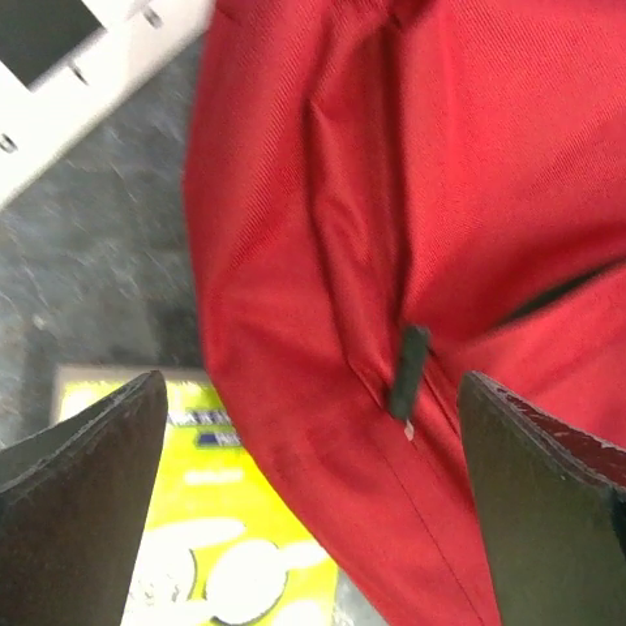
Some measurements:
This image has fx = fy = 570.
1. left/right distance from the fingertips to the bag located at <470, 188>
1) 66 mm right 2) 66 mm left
1
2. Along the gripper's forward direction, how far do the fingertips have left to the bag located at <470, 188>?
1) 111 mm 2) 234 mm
1
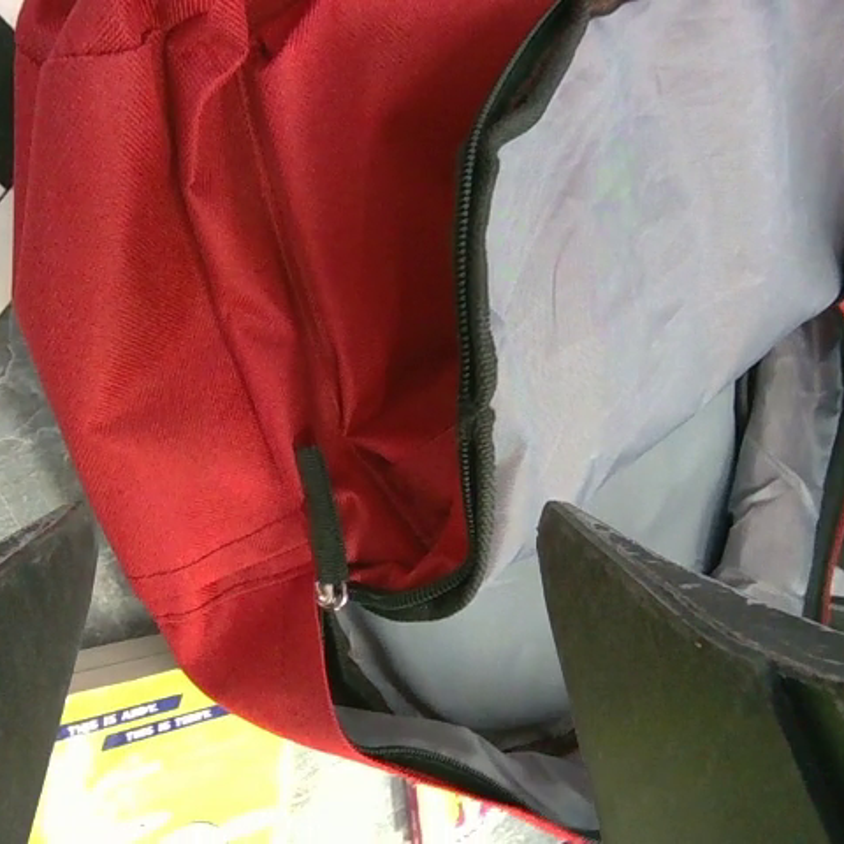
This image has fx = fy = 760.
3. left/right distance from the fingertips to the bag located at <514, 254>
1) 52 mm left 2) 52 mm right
2
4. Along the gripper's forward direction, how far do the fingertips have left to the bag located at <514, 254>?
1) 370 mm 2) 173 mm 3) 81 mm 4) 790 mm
3
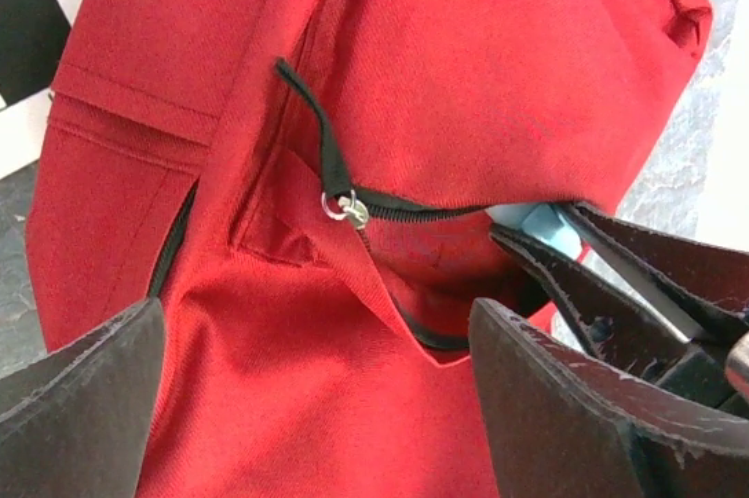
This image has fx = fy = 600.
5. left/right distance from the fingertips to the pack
12 mm right
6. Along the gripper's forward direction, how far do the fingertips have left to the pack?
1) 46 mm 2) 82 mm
2
